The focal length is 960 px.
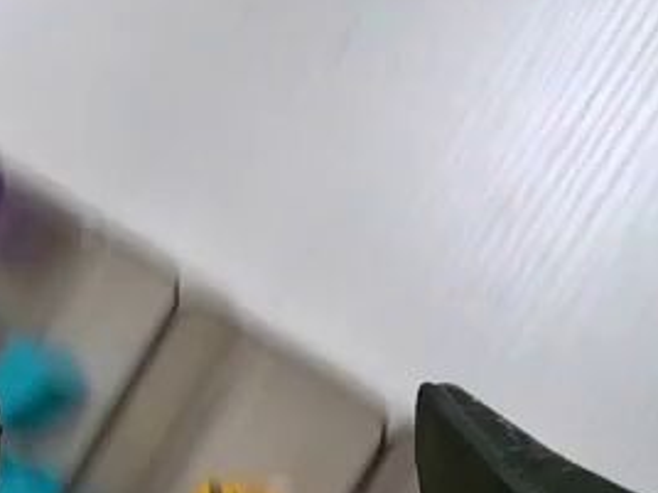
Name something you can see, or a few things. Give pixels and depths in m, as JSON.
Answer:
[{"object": "tray", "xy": [87, 226], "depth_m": 0.380}]

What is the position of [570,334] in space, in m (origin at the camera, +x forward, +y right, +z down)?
(0.330, 0.080, 0.030)

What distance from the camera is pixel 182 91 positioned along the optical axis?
385mm

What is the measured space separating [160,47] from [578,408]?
0.699 feet

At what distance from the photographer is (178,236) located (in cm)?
37.2

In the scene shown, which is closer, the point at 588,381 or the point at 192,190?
the point at 588,381

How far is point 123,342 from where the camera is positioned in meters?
0.366

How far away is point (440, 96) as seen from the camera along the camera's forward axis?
0.359 metres

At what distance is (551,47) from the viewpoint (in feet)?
1.159

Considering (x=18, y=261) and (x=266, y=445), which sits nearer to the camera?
(x=266, y=445)

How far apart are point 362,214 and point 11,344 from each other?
138 mm

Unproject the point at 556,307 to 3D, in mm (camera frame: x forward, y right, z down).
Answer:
(333, 76, 21)

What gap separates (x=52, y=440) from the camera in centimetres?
36.3

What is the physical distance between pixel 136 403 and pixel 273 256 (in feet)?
0.252

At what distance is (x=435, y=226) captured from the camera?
349mm

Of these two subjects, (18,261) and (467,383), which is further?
(18,261)

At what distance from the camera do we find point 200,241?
36.9 centimetres

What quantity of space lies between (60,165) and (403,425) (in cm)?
17.6
